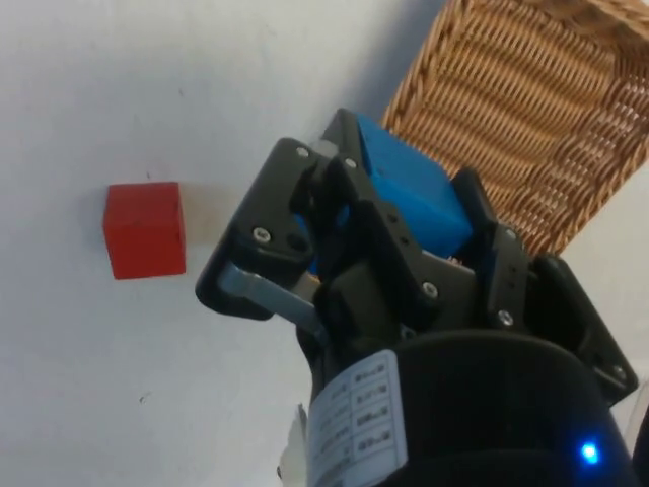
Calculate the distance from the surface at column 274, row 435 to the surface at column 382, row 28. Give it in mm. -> 438 millimetres
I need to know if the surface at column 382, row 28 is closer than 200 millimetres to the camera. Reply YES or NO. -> NO
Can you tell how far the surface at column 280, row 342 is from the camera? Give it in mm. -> 577 millimetres
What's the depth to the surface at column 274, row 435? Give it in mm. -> 664 millimetres
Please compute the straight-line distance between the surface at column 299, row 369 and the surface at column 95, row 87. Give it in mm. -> 326 millimetres
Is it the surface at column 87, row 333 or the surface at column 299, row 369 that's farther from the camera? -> the surface at column 299, row 369
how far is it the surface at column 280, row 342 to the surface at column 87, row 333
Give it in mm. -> 168 millimetres
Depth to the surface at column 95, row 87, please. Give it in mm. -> 399 millimetres
